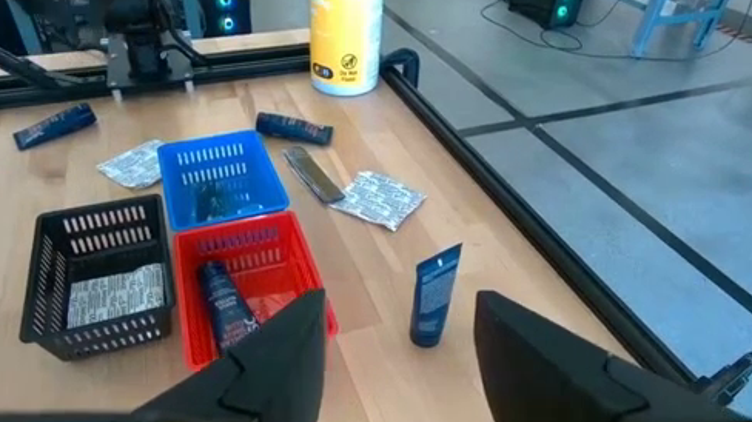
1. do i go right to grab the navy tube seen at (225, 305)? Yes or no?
no
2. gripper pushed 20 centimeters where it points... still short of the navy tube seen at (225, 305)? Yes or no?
yes
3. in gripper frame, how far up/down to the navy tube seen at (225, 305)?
down 16.1 centimeters
